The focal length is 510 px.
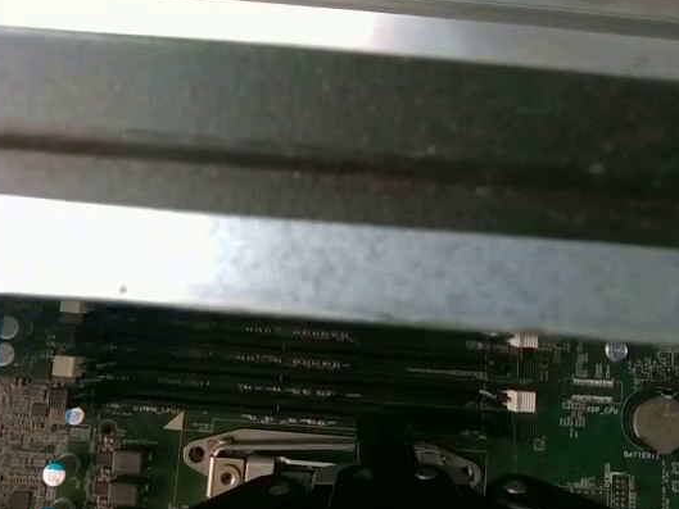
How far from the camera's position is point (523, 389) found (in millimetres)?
168

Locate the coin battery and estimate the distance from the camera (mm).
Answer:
(656, 419), 173 mm

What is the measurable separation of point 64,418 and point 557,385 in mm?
174

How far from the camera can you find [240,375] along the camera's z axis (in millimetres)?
179

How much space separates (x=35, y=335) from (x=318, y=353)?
101mm

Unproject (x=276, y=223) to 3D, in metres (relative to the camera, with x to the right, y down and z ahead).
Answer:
(-0.004, -0.002, 0.034)

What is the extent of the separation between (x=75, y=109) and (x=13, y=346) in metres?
0.179

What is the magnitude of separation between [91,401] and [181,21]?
0.159 m

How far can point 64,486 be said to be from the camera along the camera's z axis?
6.93 inches

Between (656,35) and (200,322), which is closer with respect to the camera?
(200,322)

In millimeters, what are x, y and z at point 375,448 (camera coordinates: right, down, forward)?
(9, 50, 131)

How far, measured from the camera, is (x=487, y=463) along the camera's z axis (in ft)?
0.582

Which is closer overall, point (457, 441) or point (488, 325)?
point (488, 325)

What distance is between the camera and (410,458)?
0.124 meters

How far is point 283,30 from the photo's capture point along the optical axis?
218 millimetres

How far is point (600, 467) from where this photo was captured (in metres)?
0.177

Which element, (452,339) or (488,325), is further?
(452,339)

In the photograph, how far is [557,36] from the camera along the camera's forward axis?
217 mm
